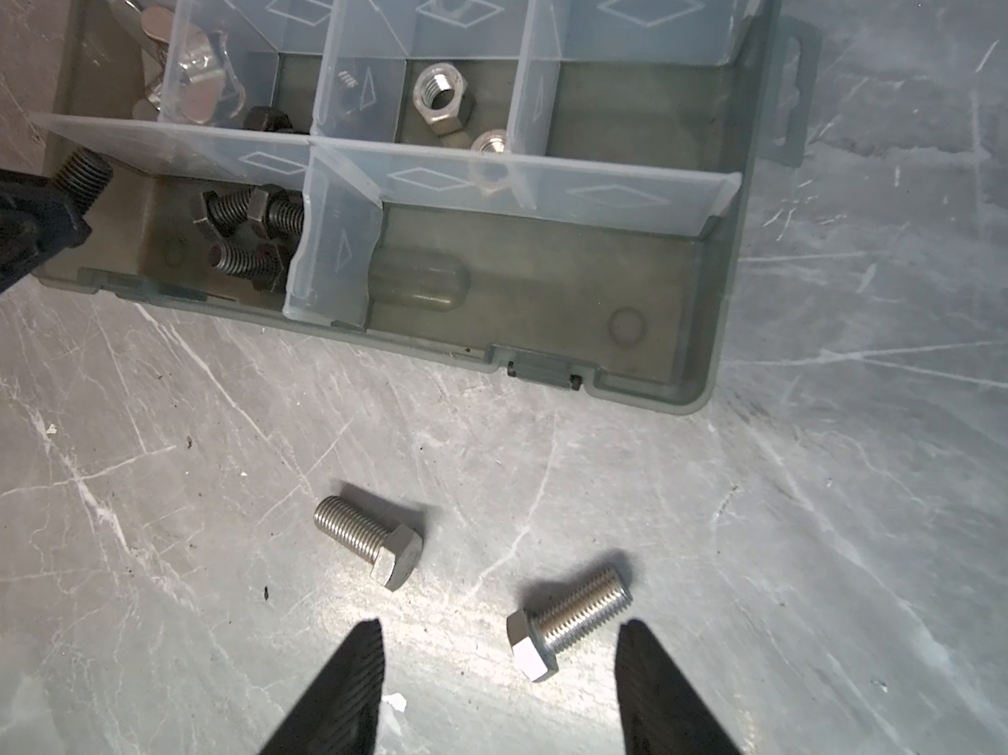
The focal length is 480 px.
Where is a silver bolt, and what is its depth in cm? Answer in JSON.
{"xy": [389, 547], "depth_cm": 20.0}
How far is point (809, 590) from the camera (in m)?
0.181
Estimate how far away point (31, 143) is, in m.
0.291
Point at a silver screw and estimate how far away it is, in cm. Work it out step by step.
Location: (545, 632)
Endpoints: (513, 655), (627, 590)
Size in the image = √((627 − 513)² + (655 − 590)²) = 131 px
Real size ≈ 5.0 cm
Depth = focal length × real size / size in the image = 480 × 5.0 / 131 = 18.3 cm
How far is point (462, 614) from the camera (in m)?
0.215
